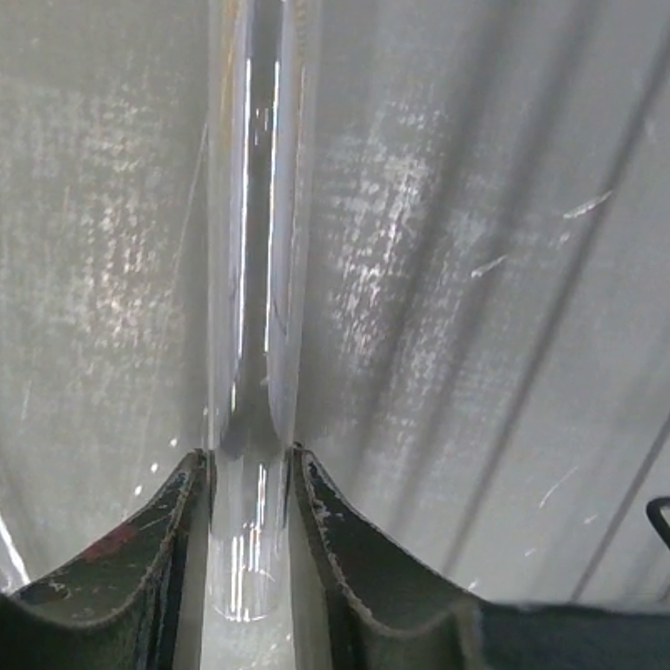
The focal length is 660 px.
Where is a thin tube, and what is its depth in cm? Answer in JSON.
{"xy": [265, 9], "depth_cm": 11.1}
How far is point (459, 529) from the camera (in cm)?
16.8
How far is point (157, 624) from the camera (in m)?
0.06
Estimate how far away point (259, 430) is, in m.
0.15
